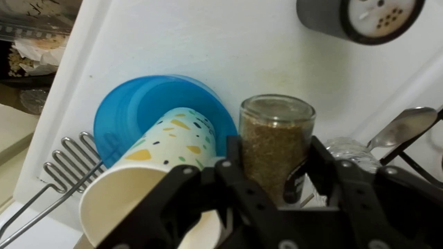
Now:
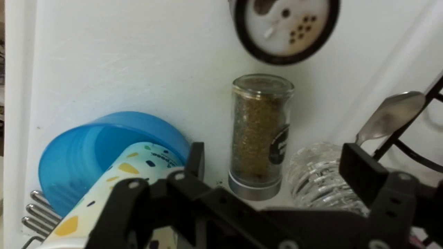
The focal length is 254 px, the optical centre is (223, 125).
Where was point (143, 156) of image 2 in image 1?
[190, 118]
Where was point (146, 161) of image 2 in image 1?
[193, 122]
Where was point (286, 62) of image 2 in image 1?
[370, 42]
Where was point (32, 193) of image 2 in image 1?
[62, 140]
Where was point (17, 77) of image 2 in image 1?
[86, 25]
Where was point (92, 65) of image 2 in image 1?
[160, 27]
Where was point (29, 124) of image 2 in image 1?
[82, 71]
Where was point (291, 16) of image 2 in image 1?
[384, 6]
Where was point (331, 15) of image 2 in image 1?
[414, 11]
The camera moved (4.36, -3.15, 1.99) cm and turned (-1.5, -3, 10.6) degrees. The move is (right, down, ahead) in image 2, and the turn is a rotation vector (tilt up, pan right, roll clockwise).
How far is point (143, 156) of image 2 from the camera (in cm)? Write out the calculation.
Same point in image 1: (190, 118)
Lens distortion: small
Corrected for the turn = (190, 118) rotated by (1.5, 3, -10.6) degrees = (202, 116)
Shift in x = 202 − 143 = 59 px
Pixels from centre = 202 − 223 = -21 px
Depth = (focal length × move right − pixels from centre × move ahead) ÷ shift = (254 × 4.36 − (-21) × 1.99) ÷ 59 = (1107.44 − (-41.79)) ÷ 59 = 1149.23 ÷ 59 = 19.5 cm
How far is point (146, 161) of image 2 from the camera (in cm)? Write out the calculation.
Same point in image 1: (193, 122)
Lens distortion: small
Corrected for the turn = (193, 122) rotated by (1.5, 3, -10.6) degrees = (206, 120)
Shift in x = 206 − 146 = 60 px
Pixels from centre = 206 − 223 = -17 px
Depth = (focal length × move right − pixels from centre × move ahead) ÷ shift = (254 × 4.36 − (-17) × 1.99) ÷ 60 = (1107.44 − (-33.83)) ÷ 60 = 1141.27 ÷ 60 = 19.0 cm
